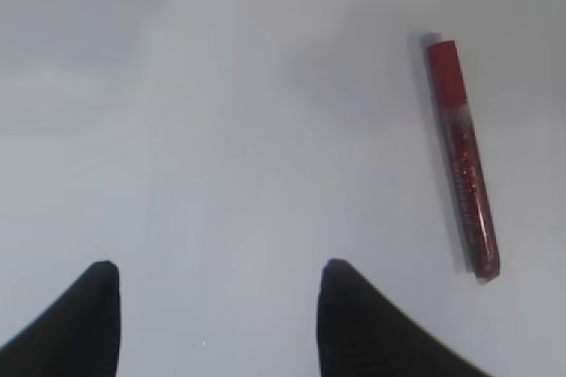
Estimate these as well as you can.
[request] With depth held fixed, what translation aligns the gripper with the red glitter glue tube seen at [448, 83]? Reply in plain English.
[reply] 4.5 inches right and 0.3 inches up should do it.
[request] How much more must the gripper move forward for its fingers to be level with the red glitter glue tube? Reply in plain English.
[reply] 6.5 inches or so.
